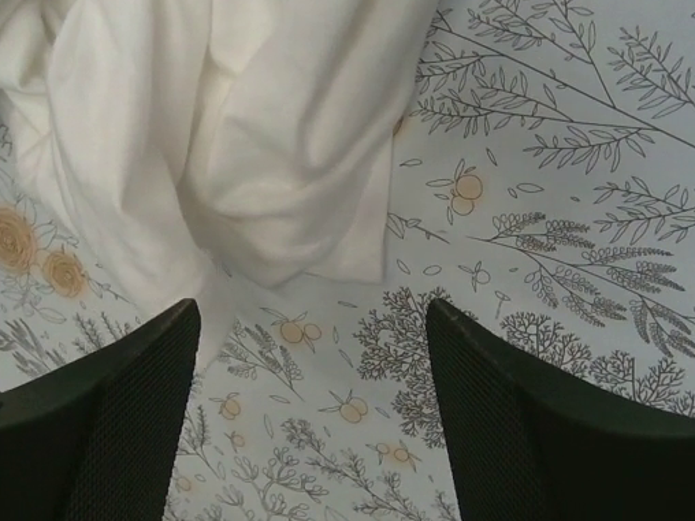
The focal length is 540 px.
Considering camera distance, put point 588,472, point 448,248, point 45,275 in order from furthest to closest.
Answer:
point 45,275, point 448,248, point 588,472

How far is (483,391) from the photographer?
0.100 m

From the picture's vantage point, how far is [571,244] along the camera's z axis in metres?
0.205

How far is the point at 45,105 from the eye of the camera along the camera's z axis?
0.762 ft

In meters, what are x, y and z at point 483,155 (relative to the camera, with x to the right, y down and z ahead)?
(0.051, -0.040, 0.205)

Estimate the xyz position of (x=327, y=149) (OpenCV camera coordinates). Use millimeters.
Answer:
(-7, -39, 189)

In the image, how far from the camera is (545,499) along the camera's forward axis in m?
0.074

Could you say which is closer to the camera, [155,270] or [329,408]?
[155,270]

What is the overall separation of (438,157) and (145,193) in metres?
0.110

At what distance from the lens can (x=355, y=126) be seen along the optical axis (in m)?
0.193

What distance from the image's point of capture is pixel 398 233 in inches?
8.83

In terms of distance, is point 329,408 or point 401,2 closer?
point 401,2

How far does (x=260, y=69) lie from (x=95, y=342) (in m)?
0.207

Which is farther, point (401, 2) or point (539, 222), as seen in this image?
point (539, 222)

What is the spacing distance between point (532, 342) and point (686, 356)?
0.053 m

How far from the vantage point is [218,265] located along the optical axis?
258mm

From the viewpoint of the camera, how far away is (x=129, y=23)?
0.163 meters

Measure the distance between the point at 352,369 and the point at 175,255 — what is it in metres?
0.106

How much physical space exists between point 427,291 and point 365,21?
0.365ft

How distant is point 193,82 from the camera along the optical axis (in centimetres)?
19.0

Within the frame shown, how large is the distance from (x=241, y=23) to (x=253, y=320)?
0.136m

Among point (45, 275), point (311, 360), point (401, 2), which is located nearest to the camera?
point (401, 2)

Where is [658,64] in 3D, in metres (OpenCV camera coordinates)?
(0.102, -0.064, 0.179)
